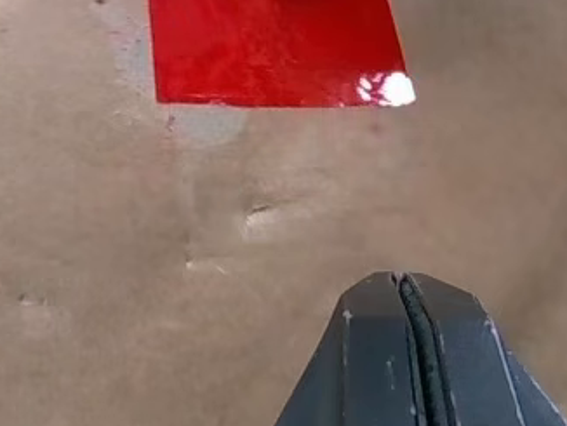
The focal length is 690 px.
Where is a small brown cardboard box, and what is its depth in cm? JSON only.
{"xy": [68, 280], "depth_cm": 9.6}
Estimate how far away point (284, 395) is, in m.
0.098
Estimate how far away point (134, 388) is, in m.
0.093
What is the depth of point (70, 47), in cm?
11.1
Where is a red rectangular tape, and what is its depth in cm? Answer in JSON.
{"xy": [242, 37], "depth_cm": 11.6}
